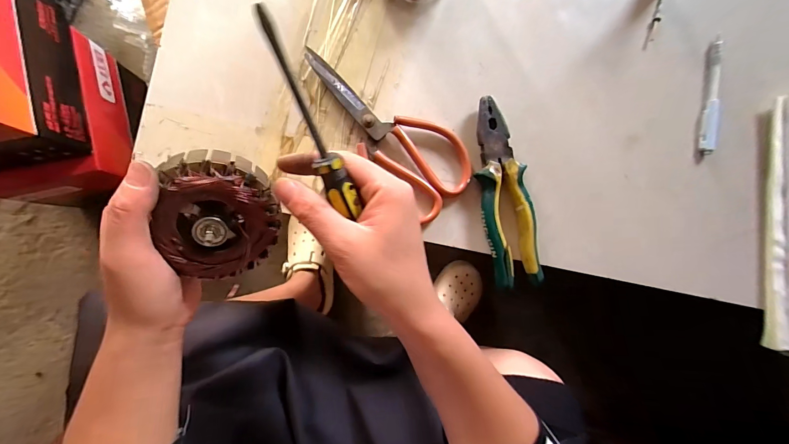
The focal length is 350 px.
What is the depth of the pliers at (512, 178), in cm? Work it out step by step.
Edge pixels: (481, 97), (513, 281)
Actual size across the view ≈ 19.4 cm
Apparent size = √((513 − 481)² + (281 − 97)²) = 187 px
Distance from the camera = focal length × actual size ÷ apparent size = 350 × 19.4 ÷ 187 = 36.3 cm
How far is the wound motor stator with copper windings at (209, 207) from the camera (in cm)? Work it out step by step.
Edge pixels: (151, 215), (284, 216)
Actual size across the view ≈ 9.3 cm
Apparent size = √((284 − 151)² + (216 − 215)²) = 133 px
Distance from the camera = focal length × actual size ÷ apparent size = 350 × 9.3 ÷ 133 = 24.5 cm
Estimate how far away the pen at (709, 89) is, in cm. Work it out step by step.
Edge pixels: (718, 36), (705, 155)
Actual size across the view ≈ 13.7 cm
Apparent size = √((718 − 705)² + (155 − 36)²) = 120 px
Distance from the camera = focal length × actual size ÷ apparent size = 350 × 13.7 ÷ 120 = 40.0 cm
